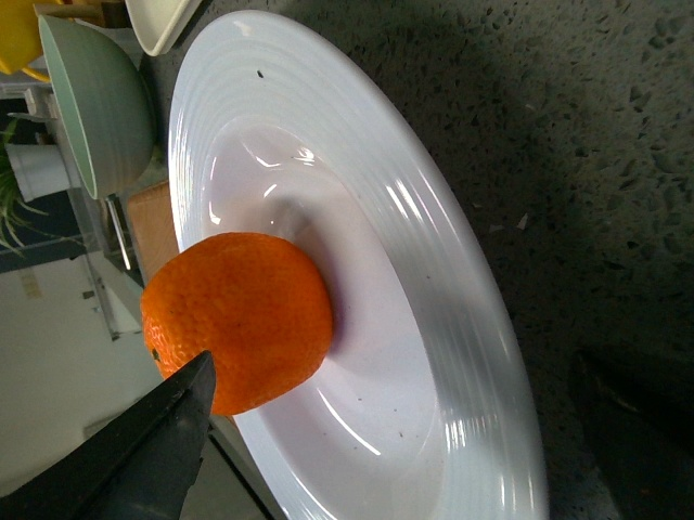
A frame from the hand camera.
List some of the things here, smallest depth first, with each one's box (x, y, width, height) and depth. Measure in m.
- white plate: [169, 12, 379, 508], 0.153 m
- light green bowl: [39, 16, 116, 182], 0.290 m

